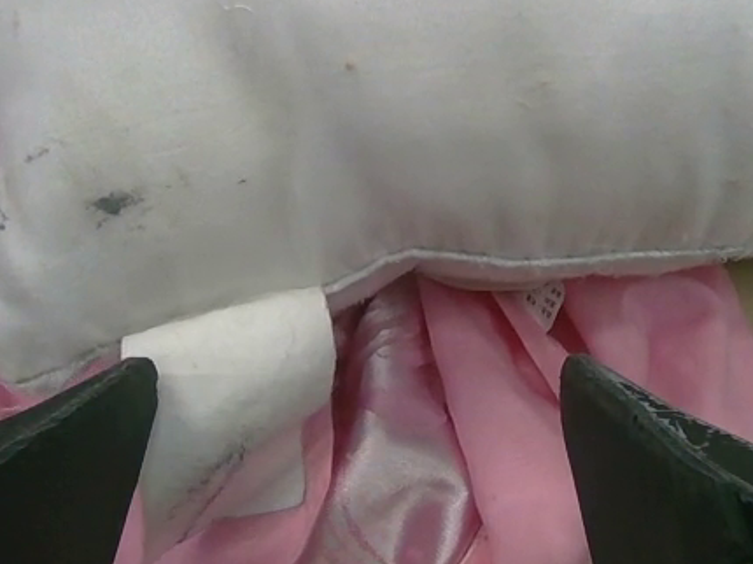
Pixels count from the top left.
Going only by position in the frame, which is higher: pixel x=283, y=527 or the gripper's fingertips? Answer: the gripper's fingertips
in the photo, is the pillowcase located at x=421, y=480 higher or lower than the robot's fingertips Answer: lower
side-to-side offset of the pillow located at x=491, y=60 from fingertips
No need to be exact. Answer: right 3 centimetres
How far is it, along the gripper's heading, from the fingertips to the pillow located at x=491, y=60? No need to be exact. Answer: about 3 centimetres
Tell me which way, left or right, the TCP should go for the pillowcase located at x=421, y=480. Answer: right
